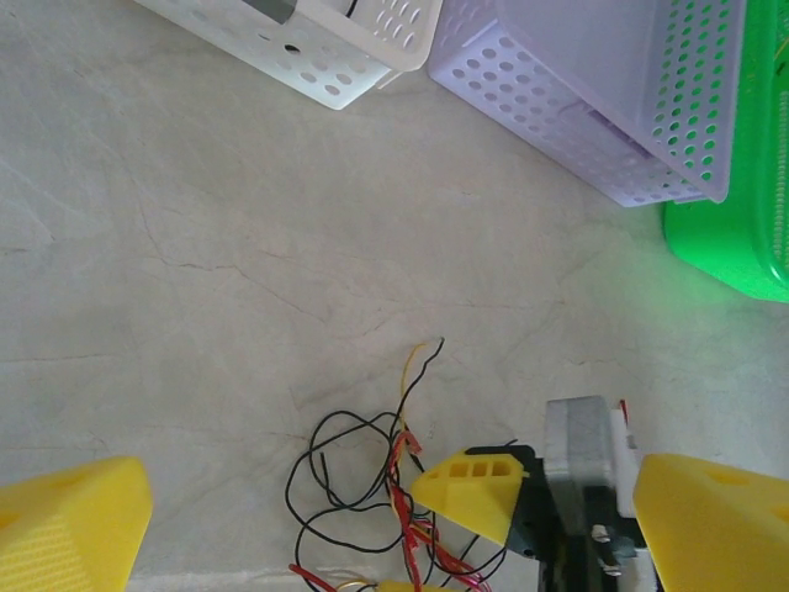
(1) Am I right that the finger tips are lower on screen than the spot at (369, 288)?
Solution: yes
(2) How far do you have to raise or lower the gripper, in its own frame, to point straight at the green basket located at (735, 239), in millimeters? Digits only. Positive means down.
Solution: 59
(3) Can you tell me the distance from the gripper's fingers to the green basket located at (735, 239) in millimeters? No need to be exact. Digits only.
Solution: 428
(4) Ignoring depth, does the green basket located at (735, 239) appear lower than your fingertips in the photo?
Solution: no
